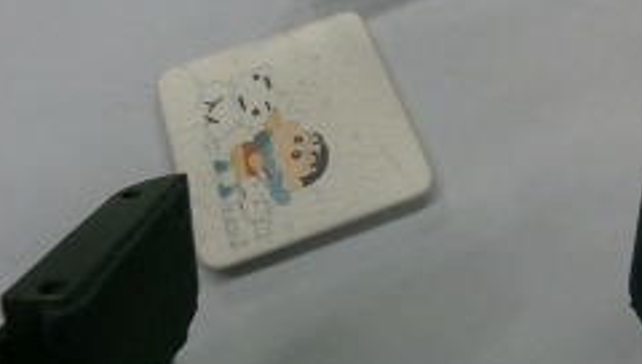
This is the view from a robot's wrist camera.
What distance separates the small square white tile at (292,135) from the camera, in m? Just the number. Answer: 0.145
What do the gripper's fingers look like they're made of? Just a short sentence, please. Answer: They look like they're made of dark plastic or painted metal.
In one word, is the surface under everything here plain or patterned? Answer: Plain
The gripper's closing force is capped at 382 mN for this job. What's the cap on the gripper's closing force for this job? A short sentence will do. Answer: The closing force is capped at 382 mN.
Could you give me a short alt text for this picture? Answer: Cartoon-printed square coaster between dark gripper fingers
